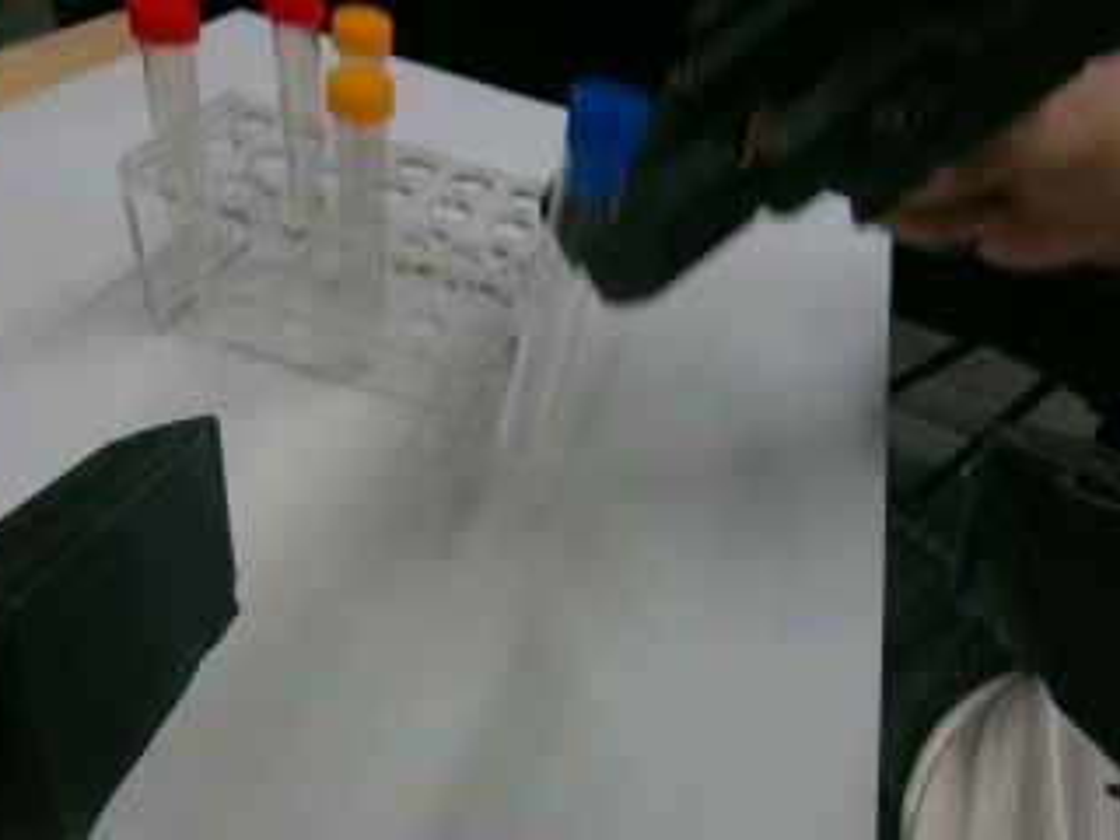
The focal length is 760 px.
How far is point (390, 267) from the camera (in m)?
0.269
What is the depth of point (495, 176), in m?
0.307
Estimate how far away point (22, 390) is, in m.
0.280
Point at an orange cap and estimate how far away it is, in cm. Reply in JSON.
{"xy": [358, 85], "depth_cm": 22.8}
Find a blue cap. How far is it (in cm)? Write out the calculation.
Pixel: (607, 99)
Edge pixels: (600, 202), (612, 83)
Apparent size = sqrt((612 - 600)^2 + (202 - 83)^2) = 120 px
Real size ≈ 2.3 cm
Distance from the camera = focal length * real size / apparent size = 760 * 2.3 / 120 = 14.6 cm
